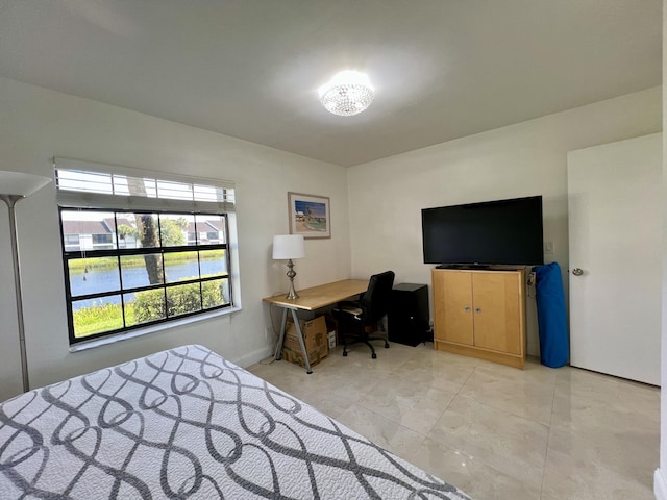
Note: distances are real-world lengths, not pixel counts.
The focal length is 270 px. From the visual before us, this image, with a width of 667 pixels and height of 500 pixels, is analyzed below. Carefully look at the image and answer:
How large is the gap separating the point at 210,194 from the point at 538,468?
317cm

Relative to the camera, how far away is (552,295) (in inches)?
99.7

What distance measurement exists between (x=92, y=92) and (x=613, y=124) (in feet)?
13.6

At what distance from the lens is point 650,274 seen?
215 cm

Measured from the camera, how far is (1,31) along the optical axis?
1.33m

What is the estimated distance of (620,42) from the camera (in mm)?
1609

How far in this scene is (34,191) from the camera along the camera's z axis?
1.63 meters

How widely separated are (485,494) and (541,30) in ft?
8.19

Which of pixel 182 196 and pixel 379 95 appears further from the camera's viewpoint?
pixel 182 196

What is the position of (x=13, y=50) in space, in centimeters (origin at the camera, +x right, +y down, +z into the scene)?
(-173, -108, 146)

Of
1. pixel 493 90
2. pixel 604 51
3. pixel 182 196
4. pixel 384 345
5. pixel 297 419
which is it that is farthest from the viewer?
pixel 384 345

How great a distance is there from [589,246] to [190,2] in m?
3.34

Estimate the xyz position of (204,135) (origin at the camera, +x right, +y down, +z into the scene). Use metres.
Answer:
(-1.24, -1.10, 2.60)

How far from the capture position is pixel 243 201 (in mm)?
2889

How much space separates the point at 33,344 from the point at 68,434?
1188 mm

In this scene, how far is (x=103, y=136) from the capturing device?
2.05m

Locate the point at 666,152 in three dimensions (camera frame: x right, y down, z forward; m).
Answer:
(1.48, -0.43, 1.20)

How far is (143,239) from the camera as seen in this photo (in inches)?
91.5

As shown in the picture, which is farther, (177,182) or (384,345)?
(384,345)

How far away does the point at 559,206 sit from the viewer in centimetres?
263

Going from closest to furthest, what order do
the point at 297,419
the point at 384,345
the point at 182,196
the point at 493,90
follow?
the point at 297,419, the point at 493,90, the point at 182,196, the point at 384,345

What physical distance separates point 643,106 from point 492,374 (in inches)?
102

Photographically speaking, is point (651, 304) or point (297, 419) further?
point (651, 304)
